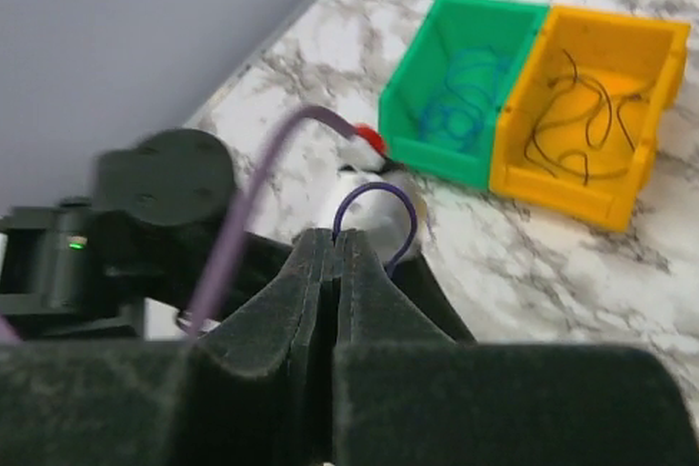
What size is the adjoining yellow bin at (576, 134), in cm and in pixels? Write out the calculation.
True size ≈ 18.3 cm
Opposite edges: (553, 208), (619, 14)
Size in the image = √((619 − 553)² + (208 − 14)²) = 205 px
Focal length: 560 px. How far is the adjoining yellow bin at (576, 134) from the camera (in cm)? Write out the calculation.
Depth = focal length × true size / size in the image = 560 × 18.3 / 205 = 50.0 cm
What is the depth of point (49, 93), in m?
0.66
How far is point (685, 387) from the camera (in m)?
0.41
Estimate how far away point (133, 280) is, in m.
0.30
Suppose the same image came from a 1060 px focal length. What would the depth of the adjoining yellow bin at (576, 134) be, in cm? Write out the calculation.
Depth = focal length × true size / size in the image = 1060 × 18.3 / 205 = 94.6 cm
